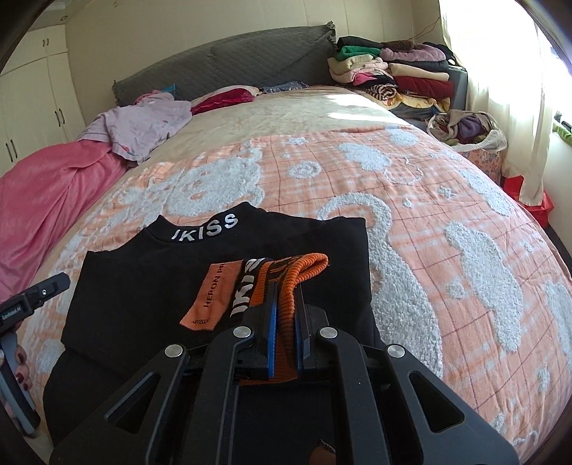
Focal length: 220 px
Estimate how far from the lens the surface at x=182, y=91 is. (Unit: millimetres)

1481 millimetres

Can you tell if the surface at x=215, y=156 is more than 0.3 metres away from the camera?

yes

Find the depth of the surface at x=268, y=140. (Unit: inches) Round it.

21 inches

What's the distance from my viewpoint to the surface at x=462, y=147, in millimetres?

869 millimetres

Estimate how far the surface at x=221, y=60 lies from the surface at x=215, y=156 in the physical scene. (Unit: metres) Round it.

1.60 metres

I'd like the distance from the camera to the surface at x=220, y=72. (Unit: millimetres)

1433 millimetres

